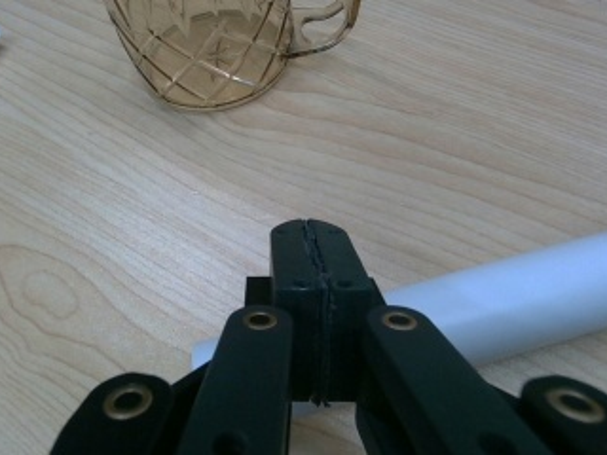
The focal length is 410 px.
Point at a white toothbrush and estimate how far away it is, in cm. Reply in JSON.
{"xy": [554, 289], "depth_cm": 11.1}
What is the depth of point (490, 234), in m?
0.135
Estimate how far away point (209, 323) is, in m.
0.130
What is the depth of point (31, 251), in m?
0.149
